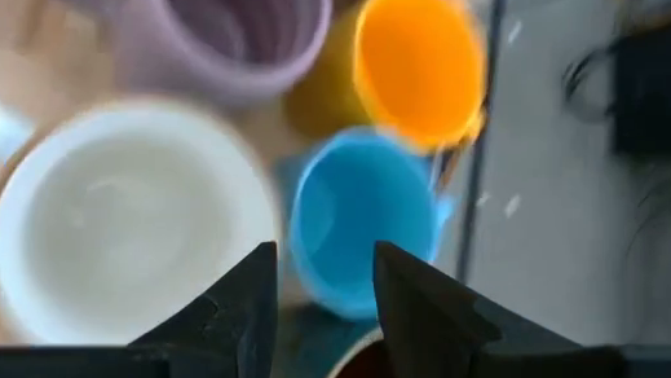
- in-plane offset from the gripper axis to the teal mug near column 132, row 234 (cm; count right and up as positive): [-11, -6]
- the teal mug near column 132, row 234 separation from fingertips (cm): 18
